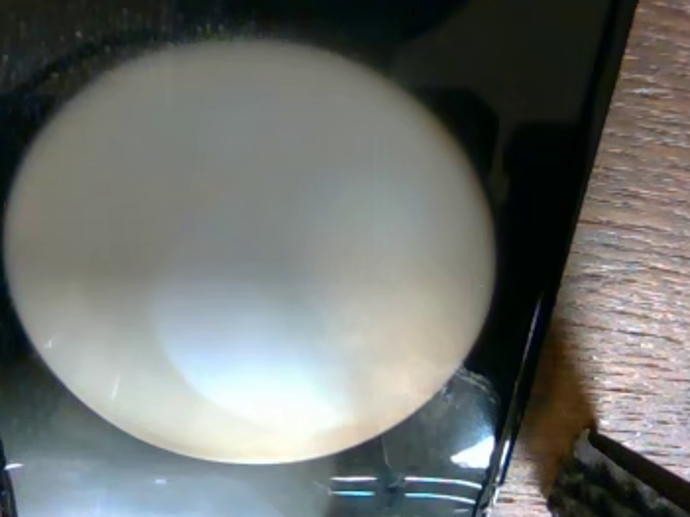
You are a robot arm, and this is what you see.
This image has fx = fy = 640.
Is the surface at 490,459 out past 20 centimetres from the camera? (Y/N)
Answer: N.
Has the surface at 671,223 got more than 5 centimetres of space between it and the camera? (Y/N)
Answer: Y.
Quick check: how far is the surface at 54,435 from the surface at 435,232? Measure in cm.
Answer: Going straight from the surface at 54,435 to the surface at 435,232 covers 5.9 centimetres.
